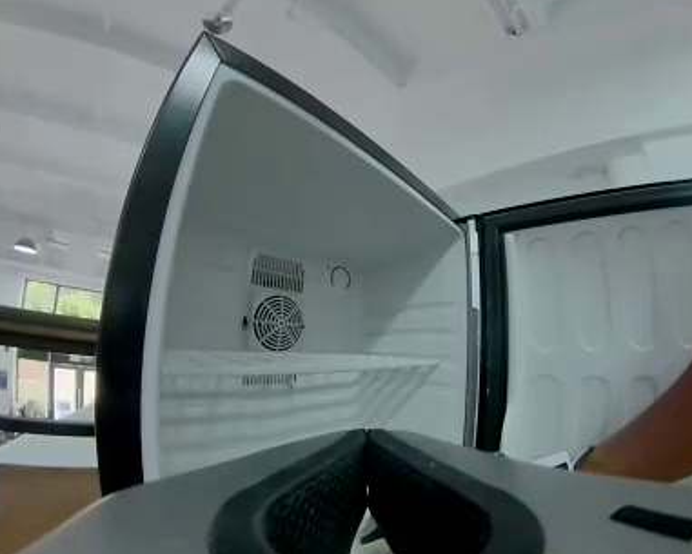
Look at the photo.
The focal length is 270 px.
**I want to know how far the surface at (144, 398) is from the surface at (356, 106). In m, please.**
approx. 4.422 m

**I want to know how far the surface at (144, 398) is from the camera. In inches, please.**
approx. 4.5 in

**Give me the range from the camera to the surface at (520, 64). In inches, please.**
approx. 88.7 in

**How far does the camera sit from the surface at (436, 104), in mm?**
approx. 2963 mm

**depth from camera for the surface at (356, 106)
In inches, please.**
approx. 146.1 in

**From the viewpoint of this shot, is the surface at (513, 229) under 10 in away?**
no

